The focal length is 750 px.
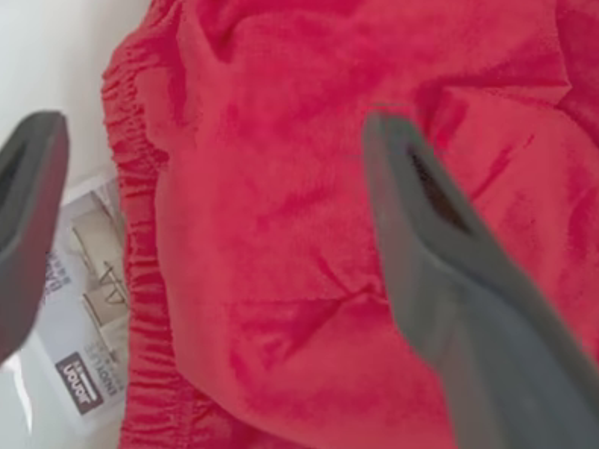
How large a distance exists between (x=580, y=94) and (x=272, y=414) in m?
0.106

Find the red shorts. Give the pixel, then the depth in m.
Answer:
[372, 26], 0.169 m

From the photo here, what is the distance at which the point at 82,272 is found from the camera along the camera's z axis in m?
0.198

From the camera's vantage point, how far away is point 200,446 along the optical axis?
173 millimetres

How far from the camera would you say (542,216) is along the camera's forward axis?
0.170m

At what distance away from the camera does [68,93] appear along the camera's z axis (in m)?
0.190

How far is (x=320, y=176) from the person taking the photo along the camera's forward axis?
0.541ft

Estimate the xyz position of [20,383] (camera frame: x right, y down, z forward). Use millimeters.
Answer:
(-73, 42, 195)

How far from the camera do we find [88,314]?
20.0cm

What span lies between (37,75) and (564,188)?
132 mm

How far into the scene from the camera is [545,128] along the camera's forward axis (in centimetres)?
17.0

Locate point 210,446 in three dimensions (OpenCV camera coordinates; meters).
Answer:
(-0.020, 0.049, 0.173)

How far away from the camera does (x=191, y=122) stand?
162 mm
